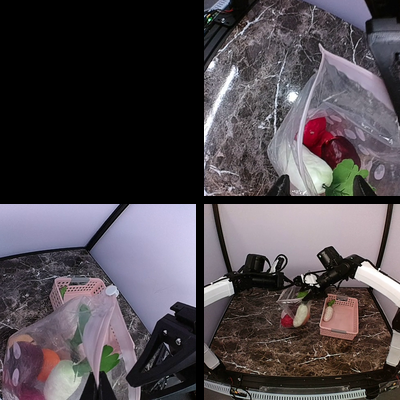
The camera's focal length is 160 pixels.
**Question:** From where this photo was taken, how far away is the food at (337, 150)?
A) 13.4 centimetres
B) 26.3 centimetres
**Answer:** B) 26.3 centimetres

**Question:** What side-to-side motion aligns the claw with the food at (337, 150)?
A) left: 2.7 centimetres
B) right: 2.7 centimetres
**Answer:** B) right: 2.7 centimetres

